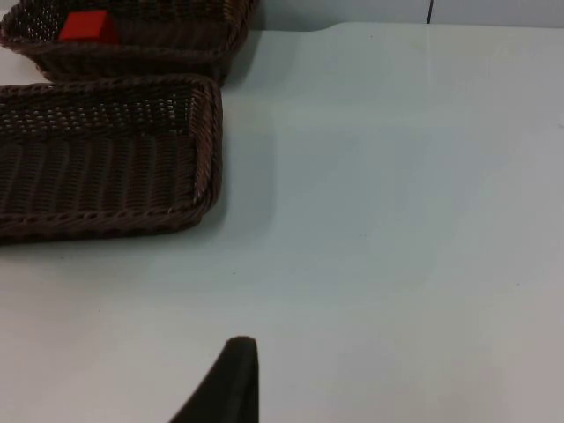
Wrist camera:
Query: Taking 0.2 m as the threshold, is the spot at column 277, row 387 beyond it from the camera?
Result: yes
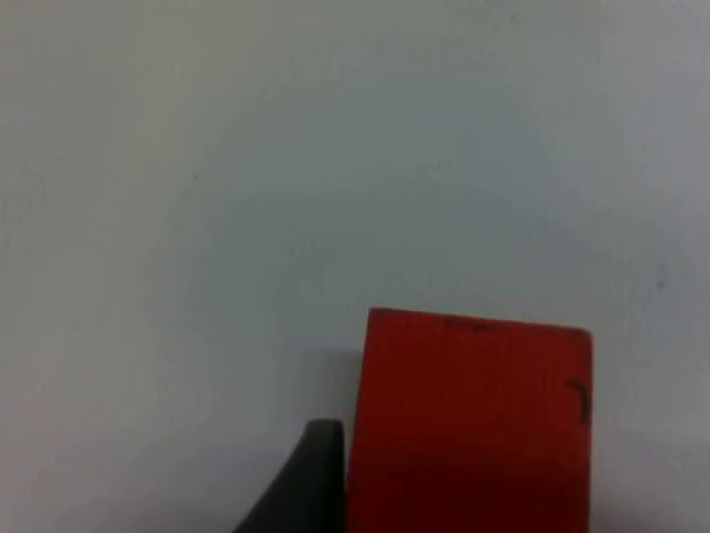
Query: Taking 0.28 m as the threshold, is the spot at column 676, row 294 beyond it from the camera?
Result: no
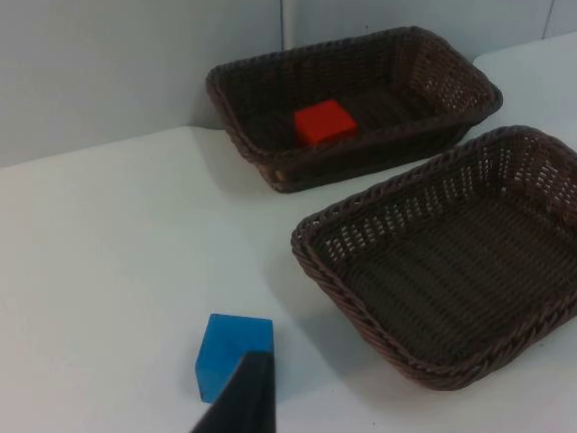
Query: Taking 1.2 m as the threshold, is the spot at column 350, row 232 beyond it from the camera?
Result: no
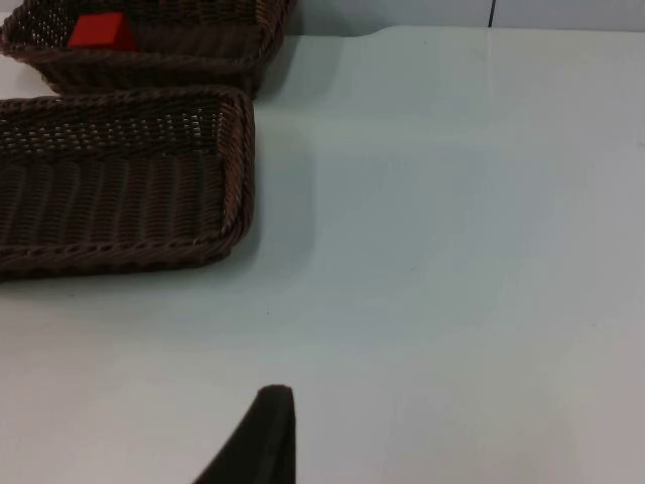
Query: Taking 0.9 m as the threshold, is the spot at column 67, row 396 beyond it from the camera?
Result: no
